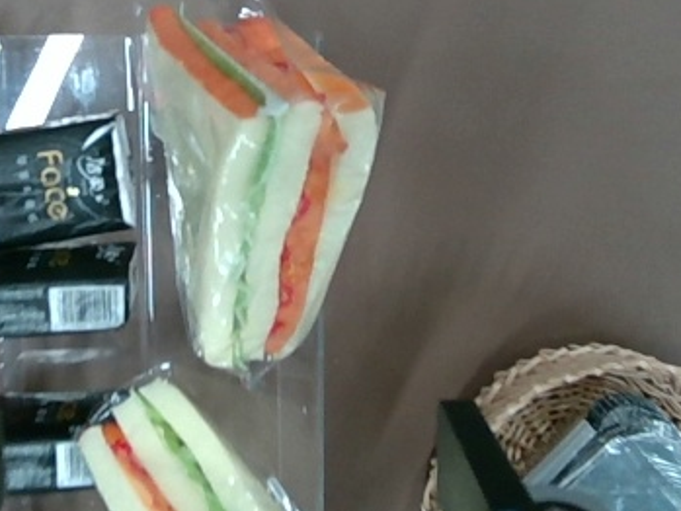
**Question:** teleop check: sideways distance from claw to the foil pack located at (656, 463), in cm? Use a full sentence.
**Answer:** For the fingers to line up with the foil pack located at (656, 463), the hand should shift 22.6 cm to the right.

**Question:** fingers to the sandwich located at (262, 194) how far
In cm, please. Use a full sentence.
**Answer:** The gap between the jaw tips and the sandwich located at (262, 194) is about 8.4 cm.

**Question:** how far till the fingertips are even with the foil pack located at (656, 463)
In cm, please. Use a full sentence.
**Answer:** In the gripper's forward direction, the gap from the tips to the foil pack located at (656, 463) measures 25.2 cm.

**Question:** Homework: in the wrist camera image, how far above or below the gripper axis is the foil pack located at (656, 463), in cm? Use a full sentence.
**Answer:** The TCP, moving up or down in the tool frame to center on the foil pack located at (656, 463), needs to go 15.8 cm down.

